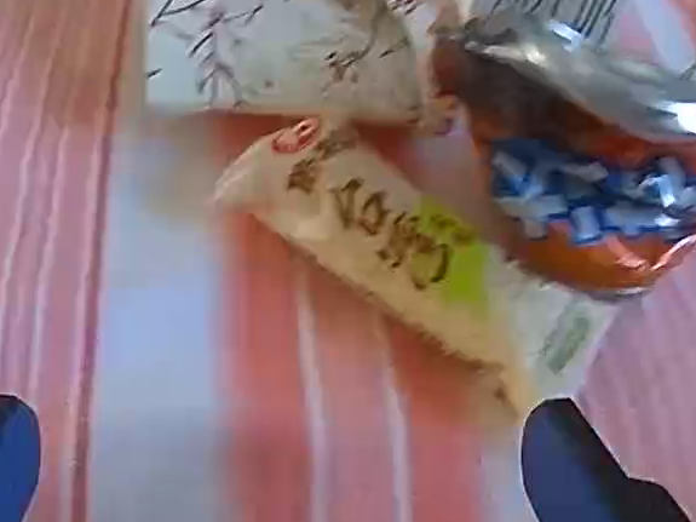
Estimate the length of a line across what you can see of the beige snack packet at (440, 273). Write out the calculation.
Physical size: about 9.4 cm
Edges: (253, 144), (583, 372)
Size in the image = sqrt((583 - 253)^2 + (372 - 144)^2) = 401 px
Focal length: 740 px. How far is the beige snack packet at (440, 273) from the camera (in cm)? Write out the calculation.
Distance from the camera = focal length * physical size / size in the image = 740 * 9.4 / 401 = 17.3 cm
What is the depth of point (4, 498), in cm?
9.5
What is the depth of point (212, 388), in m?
0.15
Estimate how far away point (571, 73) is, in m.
0.14
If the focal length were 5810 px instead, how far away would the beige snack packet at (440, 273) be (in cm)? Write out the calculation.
Distance from the camera = focal length * physical size / size in the image = 5810 * 9.4 / 401 = 136.2 cm
